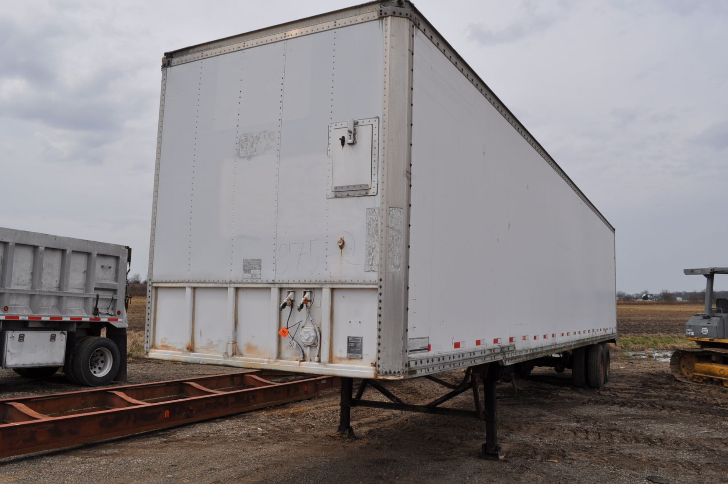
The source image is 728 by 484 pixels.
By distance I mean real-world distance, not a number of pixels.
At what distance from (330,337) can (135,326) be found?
2596 centimetres

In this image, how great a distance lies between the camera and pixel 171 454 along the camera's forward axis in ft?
22.3

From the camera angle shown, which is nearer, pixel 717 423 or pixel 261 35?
pixel 261 35

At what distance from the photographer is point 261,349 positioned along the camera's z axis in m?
5.14

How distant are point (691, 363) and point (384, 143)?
1404 centimetres

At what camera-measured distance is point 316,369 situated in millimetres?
4808

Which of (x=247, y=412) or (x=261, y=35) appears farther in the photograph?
(x=247, y=412)

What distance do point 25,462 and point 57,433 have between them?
43 centimetres

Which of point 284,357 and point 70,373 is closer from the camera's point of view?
point 284,357

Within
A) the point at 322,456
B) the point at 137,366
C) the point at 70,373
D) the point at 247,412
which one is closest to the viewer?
the point at 322,456

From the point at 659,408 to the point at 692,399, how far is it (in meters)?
1.89

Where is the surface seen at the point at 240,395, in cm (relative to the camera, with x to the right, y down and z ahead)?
(-190, 236, 898)

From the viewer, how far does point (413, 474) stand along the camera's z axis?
6.28 meters

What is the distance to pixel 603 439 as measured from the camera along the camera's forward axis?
8331 mm

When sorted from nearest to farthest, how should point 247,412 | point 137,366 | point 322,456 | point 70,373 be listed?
point 322,456 → point 247,412 → point 70,373 → point 137,366

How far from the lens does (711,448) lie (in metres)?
7.96

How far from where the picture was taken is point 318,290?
16.2 ft

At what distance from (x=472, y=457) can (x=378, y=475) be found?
1.44 m

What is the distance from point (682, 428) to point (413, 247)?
6.94 metres

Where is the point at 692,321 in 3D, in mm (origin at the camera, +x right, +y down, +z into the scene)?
(8574, 2069, 15508)

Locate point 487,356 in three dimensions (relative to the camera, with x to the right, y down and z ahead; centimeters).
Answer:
(133, 123, 635)

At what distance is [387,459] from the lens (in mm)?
6834

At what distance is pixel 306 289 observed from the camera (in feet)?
16.3
